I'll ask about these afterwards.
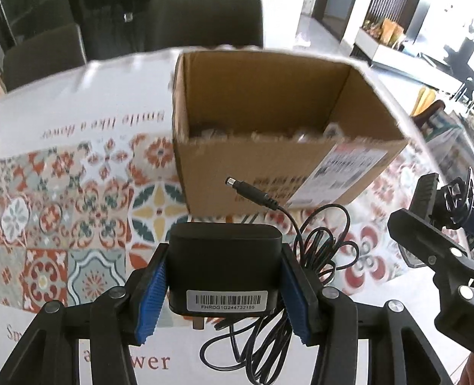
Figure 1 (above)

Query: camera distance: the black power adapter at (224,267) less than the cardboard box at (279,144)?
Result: yes
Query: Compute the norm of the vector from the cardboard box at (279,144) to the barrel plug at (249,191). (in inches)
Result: As the crow flies, the cardboard box at (279,144) to the barrel plug at (249,191) is 2.4 inches.
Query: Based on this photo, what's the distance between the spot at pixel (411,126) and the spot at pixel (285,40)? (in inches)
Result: Measured in 3D, the distance from the spot at pixel (411,126) to the spot at pixel (285,40) is 46.6 inches.
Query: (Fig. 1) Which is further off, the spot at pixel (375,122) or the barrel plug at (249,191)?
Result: Of the spot at pixel (375,122) and the barrel plug at (249,191), the more remote from the camera is the spot at pixel (375,122).
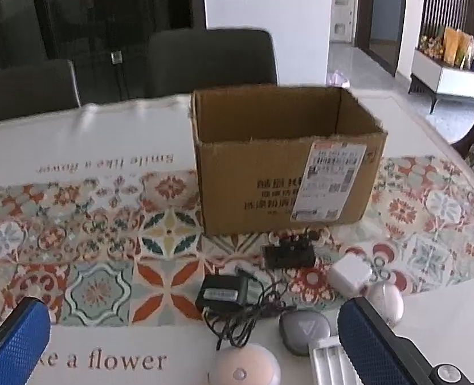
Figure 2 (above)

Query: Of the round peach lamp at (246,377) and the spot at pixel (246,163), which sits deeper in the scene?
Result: Comparing the round peach lamp at (246,377) with the spot at pixel (246,163), the object at greater depth is the spot at pixel (246,163).
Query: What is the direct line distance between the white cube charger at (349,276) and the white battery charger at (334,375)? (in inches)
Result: The actual distance between the white cube charger at (349,276) and the white battery charger at (334,375) is close to 4.8 inches.
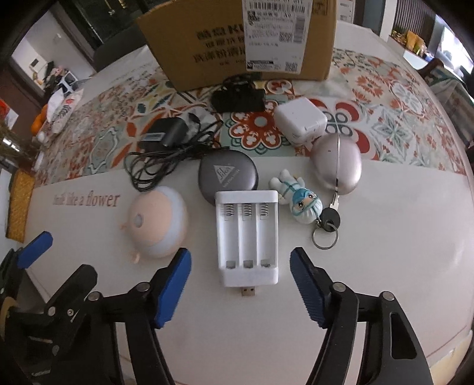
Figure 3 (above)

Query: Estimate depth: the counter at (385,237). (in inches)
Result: The counter at (385,237) sits 5.4 inches from the camera.
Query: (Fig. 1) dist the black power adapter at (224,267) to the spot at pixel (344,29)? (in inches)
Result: The distance from the black power adapter at (224,267) to the spot at pixel (344,29) is 124.8 inches.
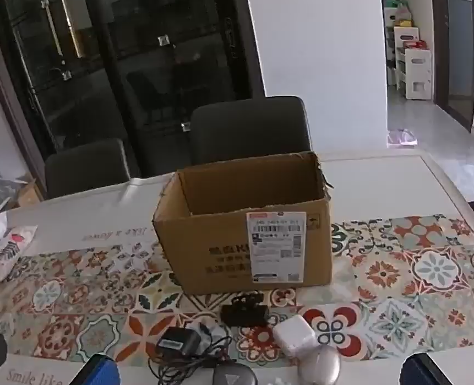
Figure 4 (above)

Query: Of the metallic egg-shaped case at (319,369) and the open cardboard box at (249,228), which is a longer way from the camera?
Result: Ranking the metallic egg-shaped case at (319,369) and the open cardboard box at (249,228) by depth, the farther comes out as the open cardboard box.
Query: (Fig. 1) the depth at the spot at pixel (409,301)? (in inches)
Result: From the lens, the spot at pixel (409,301) is about 10.4 inches away.
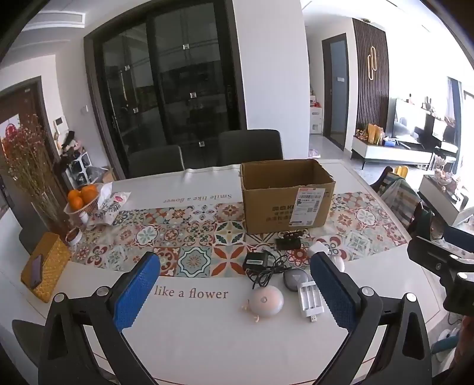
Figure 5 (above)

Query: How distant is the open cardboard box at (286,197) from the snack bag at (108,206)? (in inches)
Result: The straight-line distance between the snack bag at (108,206) and the open cardboard box at (286,197) is 26.1 inches.
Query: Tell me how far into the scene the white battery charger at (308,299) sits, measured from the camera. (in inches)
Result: In this image, the depth of the white battery charger at (308,299) is roughly 12.4 inches.
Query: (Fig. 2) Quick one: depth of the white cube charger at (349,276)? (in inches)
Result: The depth of the white cube charger at (349,276) is 15.6 inches.
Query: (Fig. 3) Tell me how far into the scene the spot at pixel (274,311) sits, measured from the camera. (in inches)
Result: The depth of the spot at pixel (274,311) is 5.5 inches.
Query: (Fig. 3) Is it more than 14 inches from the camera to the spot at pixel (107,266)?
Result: no
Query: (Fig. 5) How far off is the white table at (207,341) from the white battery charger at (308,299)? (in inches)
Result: The direct distance between the white battery charger at (308,299) and the white table at (207,341) works out to 8.7 inches.
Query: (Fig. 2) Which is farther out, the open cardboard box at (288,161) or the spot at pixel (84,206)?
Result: Between the spot at pixel (84,206) and the open cardboard box at (288,161), the one that lies farther from the camera is the spot at pixel (84,206).
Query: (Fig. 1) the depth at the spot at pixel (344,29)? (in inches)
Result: The range from the camera to the spot at pixel (344,29) is 83.7 inches.
